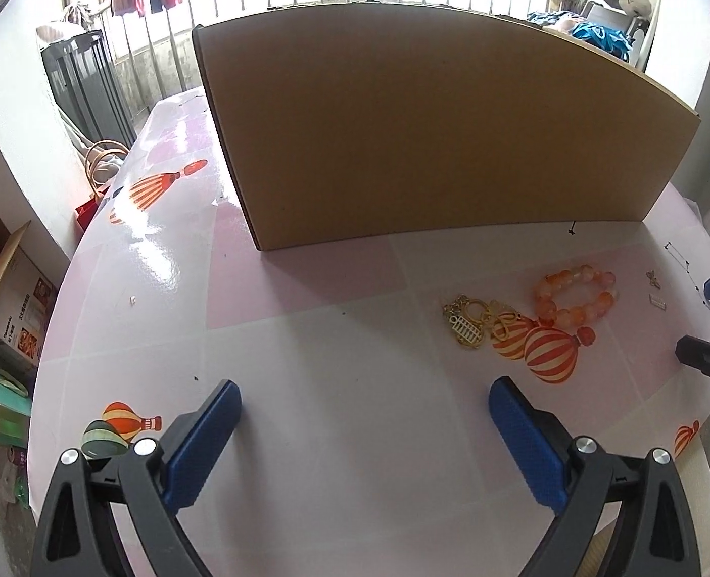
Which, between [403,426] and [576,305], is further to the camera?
[576,305]

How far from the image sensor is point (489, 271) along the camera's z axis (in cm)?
14.5

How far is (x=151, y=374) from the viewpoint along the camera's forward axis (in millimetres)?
118

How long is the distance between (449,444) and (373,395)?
34 mm

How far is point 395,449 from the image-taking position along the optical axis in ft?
0.328

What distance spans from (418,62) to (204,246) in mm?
143

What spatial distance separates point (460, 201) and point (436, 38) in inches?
3.27

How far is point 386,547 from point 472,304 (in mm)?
108

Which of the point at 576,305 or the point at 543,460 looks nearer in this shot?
the point at 543,460

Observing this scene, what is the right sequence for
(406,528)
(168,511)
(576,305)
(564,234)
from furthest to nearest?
(564,234) > (576,305) > (406,528) > (168,511)

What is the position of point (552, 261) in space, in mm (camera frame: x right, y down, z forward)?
(110, -16, 148)

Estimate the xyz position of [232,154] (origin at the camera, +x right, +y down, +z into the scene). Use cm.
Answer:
(-4.8, -5.2, 10.6)

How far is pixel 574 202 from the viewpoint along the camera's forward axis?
150 millimetres

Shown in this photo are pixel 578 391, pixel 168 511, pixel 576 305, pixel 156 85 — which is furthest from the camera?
pixel 156 85

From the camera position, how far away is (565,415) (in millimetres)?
101

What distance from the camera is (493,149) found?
0.117 m

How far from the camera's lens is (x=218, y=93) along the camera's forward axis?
83 millimetres

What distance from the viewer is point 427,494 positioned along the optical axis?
3.52 inches

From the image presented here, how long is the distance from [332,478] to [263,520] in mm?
32

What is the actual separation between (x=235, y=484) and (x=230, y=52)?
149mm

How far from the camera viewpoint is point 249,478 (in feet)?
0.308

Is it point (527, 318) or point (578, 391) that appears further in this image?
point (527, 318)

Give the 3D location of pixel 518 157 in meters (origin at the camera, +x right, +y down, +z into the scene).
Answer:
(0.075, -0.062, 0.121)
